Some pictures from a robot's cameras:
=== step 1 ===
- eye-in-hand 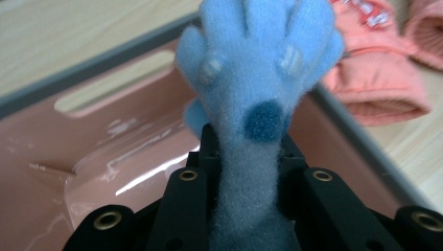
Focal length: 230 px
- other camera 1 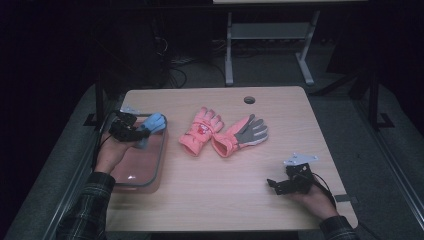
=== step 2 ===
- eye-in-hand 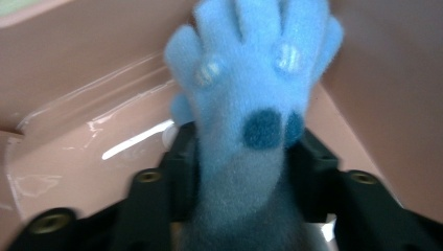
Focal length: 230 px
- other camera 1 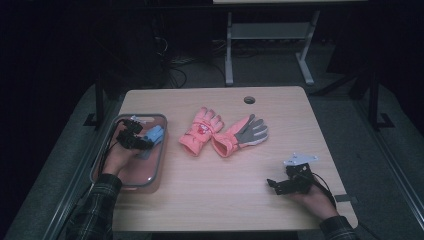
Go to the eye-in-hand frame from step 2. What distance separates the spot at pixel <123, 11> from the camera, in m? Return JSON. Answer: {"estimate_m": 0.10}
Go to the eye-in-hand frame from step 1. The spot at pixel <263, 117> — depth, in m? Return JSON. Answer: {"estimate_m": 0.08}
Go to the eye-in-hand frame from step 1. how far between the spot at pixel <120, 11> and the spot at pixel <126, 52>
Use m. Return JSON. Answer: {"estimate_m": 0.17}
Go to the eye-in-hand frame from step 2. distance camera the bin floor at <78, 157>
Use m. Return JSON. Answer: {"estimate_m": 0.13}
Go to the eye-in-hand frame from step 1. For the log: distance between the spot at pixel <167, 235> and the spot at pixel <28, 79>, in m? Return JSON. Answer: {"estimate_m": 0.27}
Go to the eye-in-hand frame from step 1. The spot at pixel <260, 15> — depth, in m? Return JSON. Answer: {"estimate_m": 0.09}
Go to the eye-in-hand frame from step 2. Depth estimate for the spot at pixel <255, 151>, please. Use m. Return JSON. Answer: {"estimate_m": 0.08}
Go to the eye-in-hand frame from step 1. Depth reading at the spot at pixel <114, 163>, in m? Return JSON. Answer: {"estimate_m": 0.20}
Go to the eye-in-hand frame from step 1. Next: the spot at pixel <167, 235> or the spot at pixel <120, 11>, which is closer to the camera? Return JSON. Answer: {"estimate": "spot at pixel <167, 235>"}
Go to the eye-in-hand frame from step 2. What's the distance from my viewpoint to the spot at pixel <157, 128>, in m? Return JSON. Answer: {"estimate_m": 0.13}
